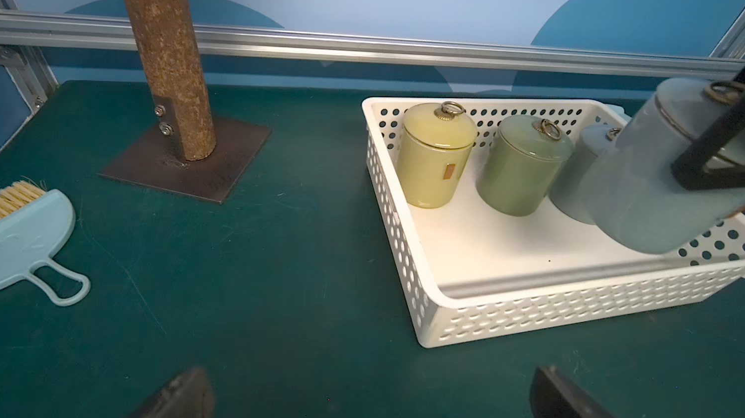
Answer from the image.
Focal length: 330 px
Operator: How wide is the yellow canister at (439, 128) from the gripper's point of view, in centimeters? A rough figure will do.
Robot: around 7 centimeters
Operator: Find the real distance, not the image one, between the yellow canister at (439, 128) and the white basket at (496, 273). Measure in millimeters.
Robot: around 144 millimeters
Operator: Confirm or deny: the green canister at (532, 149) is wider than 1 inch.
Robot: yes
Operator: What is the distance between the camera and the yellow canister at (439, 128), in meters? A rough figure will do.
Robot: around 0.33 meters
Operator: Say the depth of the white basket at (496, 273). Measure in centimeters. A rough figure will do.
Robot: around 33 centimeters
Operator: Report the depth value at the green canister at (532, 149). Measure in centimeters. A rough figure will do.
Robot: around 34 centimeters
